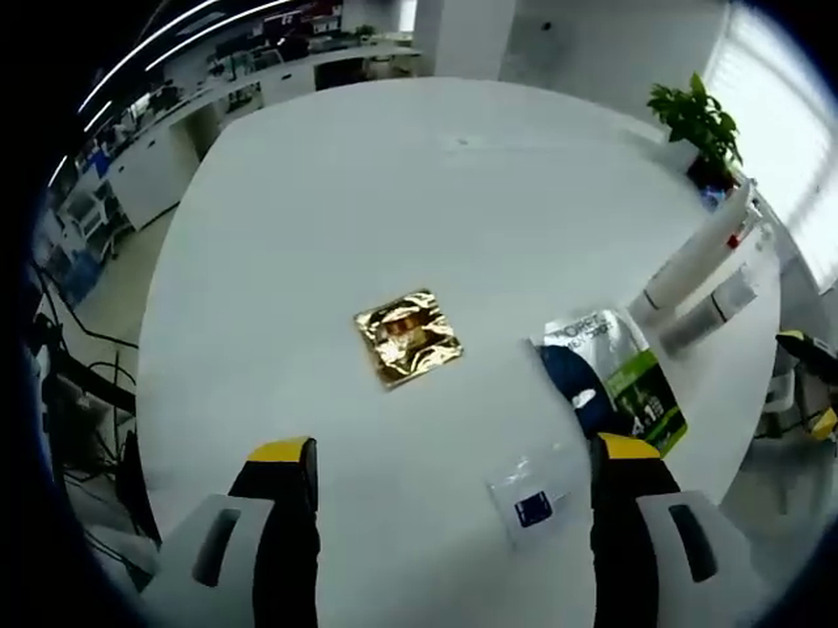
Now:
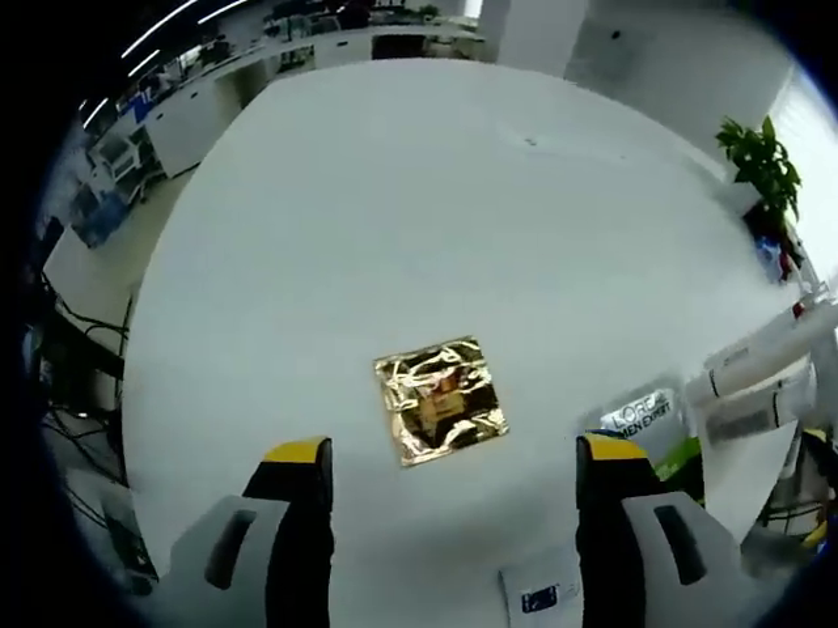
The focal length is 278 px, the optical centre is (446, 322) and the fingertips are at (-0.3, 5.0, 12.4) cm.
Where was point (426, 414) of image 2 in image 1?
[398, 347]
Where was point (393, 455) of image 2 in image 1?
[376, 382]
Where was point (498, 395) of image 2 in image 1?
[452, 327]
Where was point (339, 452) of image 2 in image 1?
[333, 388]
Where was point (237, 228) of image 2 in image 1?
[227, 246]
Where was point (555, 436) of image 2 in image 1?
[507, 353]
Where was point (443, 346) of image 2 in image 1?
[404, 297]
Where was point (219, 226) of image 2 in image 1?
[210, 248]
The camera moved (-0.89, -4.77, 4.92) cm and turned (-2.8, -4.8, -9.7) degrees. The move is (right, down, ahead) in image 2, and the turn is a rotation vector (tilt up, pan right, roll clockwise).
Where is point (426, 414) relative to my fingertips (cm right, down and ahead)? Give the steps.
Same point in image 1: (398, 347)
Lens distortion: small
Corrected for the turn = (398, 347) rotated by (2.8, 4.8, 9.7) degrees = (419, 327)
Parallax in y = 327 - 414 = -87 px
Pixels from centre = 327 - 322 = 5 px
Depth = (focal length * move down - pixels from centre * move ahead) / parallax = (278 * (-4.77) - 5 * 4.92) / (-87) = (-1326.06 - 24.6) / (-87) = -1350.66 / (-87) = 15.5 cm
Right of the camera: about -1.2 cm
Down from the camera: about 5.4 cm
Offset = (right, down, depth) - fingertips = (-1.2, 5.4, 15.5) - (-0.3, 5.0, 12.4) = (-0.9, 0.4, 3.1) cm
Is that point where the fingertips would close? no
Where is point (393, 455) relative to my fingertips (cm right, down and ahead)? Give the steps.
Same point in image 1: (376, 382)
Lens distortion: too large to triangulate
Depth by eye: about 13.7 cm
Right of the camera: about -2.9 cm
Down from the camera: about 7.3 cm
Offset = (right, down, depth) - fingertips = (-2.9, 7.3, 13.7) - (-0.3, 5.0, 12.4) = (-2.6, 2.3, 1.3) cm
Is that point where the fingertips would close? no
